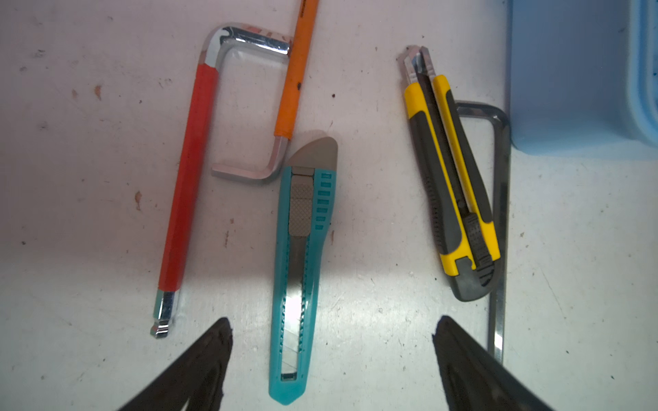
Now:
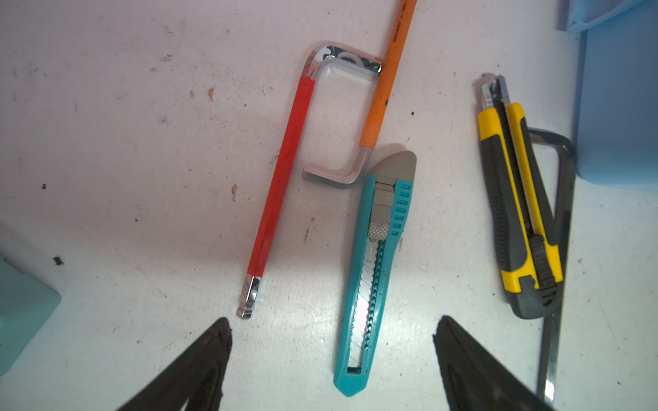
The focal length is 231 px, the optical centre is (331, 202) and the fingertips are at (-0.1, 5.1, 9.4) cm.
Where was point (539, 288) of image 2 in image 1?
[476, 268]
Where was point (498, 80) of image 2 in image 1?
[421, 52]
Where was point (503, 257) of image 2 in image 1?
[439, 240]
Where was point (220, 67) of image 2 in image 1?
[106, 60]
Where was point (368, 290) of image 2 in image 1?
[298, 290]
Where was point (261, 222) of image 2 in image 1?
[168, 230]
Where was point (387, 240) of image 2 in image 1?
[311, 235]
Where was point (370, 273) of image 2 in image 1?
[298, 272]
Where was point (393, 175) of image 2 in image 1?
[311, 165]
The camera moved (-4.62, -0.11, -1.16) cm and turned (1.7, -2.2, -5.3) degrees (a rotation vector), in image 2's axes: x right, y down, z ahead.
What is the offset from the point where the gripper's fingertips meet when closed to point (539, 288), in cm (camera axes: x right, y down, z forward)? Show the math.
Match in image 1: (476, 268)
Lens distortion: small
Without the rotation = (476, 268) rotated by (-1.7, 2.2, 5.3) degrees = (483, 291)
Parallax in x = 483 − 539 = -56 px
Pixels from centre = 483 − 331 = 152 px
Depth = (focal length × move right − pixels from centre × move ahead) / parallax = (231 × (-4.62) − 152 × (-1.16)) / (-56) = (-1067.22 − (-176.32)) / (-56) = -890.9 / (-56) = 15.9 cm
Right of the camera ≈ 14.4 cm
Down from the camera ≈ 5.6 cm
Offset = (right, down, depth) − fingertips = (14.4, 5.6, 15.9) − (-0.1, 5.1, 9.4) = (14.5, 0.5, 6.5) cm
Would the fingertips close on that exact spot? no
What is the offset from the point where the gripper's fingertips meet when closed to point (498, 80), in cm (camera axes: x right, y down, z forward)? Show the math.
Match in image 1: (421, 52)
Lens distortion: small
Without the rotation = (421, 52) rotated by (-1.7, 2.2, 5.3) degrees = (443, 68)
Parallax in x = 443 − 498 = -55 px
Pixels from centre = 443 − 331 = 112 px
Depth = (focal length × move right − pixels from centre × move ahead) / parallax = (231 × (-4.62) − 112 × (-1.16)) / (-55) = (-1067.22 − (-129.92)) / (-55) = -937.3 / (-55) = 17.0 cm
Right of the camera ≈ 12.3 cm
Down from the camera ≈ -8.4 cm
Offset = (right, down, depth) − fingertips = (12.3, -8.4, 17.0) − (-0.1, 5.1, 9.4) = (12.4, -13.5, 7.6) cm
Would the fingertips close on that exact spot? no
